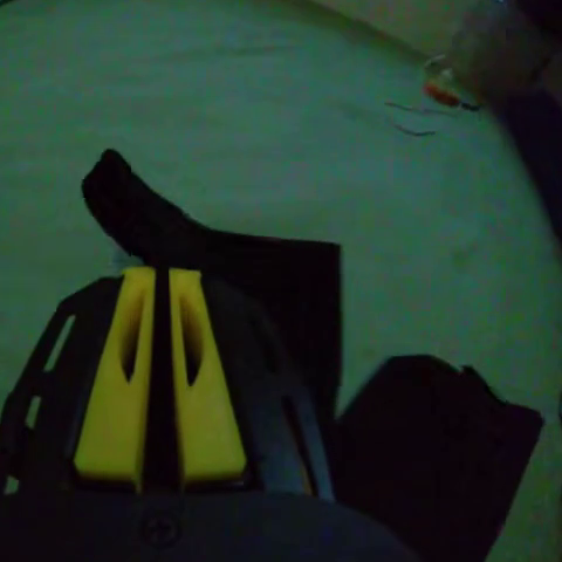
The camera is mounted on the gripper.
<question>Pick the farther one: the spot at 40,326 or the spot at 438,306.</question>
<answer>The spot at 438,306.</answer>
<question>distance the spot at 94,20 and the spot at 410,223
Report lengths in millimeters.</question>
<answer>~963 millimetres.</answer>
<question>How big is the depth gap between the spot at 410,223 and the spot at 454,342, in millimeters?</question>
<answer>~87 millimetres.</answer>
<question>Between the spot at 166,47 and the spot at 454,342, what's the distance, in millimeters?</question>
<answer>~891 millimetres.</answer>
<question>How much distance separates the camera from the spot at 94,20, in millimeters?</question>
<answer>~645 millimetres.</answer>
<question>In the actual world, the spot at 438,306 is how far from the spot at 393,223, in millimeters?</question>
<answer>~173 millimetres.</answer>
<question>What's the depth of the spot at 166,47 in this frame, in millimeters?</question>
<answer>~660 millimetres.</answer>
